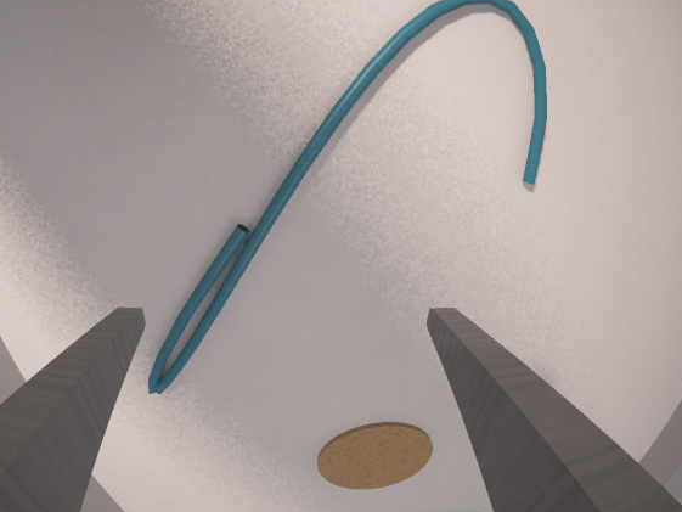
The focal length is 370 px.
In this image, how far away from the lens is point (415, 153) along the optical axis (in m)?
0.168

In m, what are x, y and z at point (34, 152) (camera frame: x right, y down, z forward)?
(-0.161, -0.057, 0.143)

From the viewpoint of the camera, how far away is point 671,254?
0.214m

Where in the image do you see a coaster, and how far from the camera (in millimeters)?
(375, 455), 255 millimeters

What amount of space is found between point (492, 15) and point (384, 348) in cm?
19.0

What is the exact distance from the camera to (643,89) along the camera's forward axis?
160 mm

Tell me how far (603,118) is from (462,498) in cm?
35.8

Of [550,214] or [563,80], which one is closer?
[563,80]

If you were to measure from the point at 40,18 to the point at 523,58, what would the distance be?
0.244 m

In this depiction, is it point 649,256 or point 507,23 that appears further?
point 649,256

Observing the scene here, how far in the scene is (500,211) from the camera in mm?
185

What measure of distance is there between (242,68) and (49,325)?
203 mm

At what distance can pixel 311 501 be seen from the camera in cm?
28.9

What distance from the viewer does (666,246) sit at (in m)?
0.210

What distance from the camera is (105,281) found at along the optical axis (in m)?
0.179

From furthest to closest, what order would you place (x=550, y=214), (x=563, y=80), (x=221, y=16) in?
(x=550, y=214), (x=563, y=80), (x=221, y=16)

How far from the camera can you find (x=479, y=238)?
0.625 ft

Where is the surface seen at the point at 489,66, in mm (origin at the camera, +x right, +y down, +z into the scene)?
(74, -90, 153)
